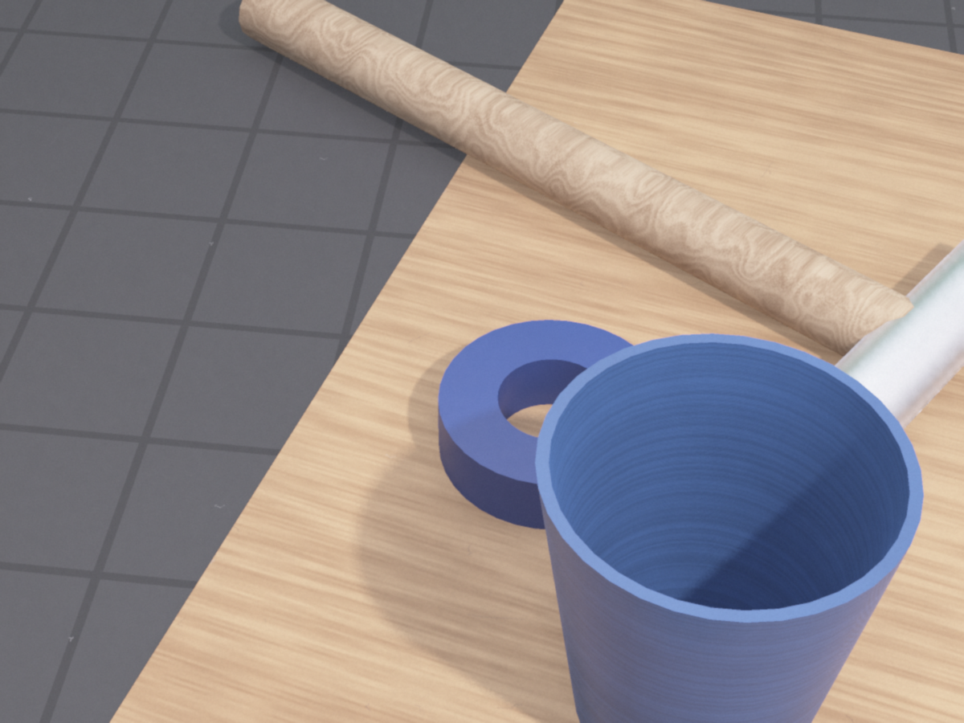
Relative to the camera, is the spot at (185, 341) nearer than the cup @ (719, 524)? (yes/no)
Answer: No
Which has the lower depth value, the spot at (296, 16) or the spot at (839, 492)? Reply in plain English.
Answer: The spot at (839, 492) is the nearer one.
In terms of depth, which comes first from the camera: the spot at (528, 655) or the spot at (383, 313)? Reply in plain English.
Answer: Should be the spot at (528, 655).
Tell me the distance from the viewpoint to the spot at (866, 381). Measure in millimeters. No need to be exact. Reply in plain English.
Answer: 481 mm from the camera.
